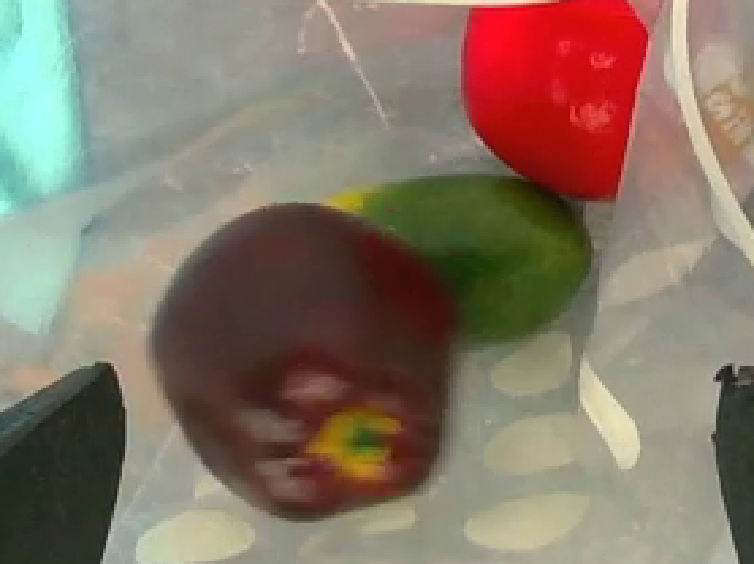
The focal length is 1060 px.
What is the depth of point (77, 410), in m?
0.130
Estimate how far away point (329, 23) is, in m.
0.407
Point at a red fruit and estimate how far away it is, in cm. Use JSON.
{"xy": [551, 69], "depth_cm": 26.3}
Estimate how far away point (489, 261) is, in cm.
29.9
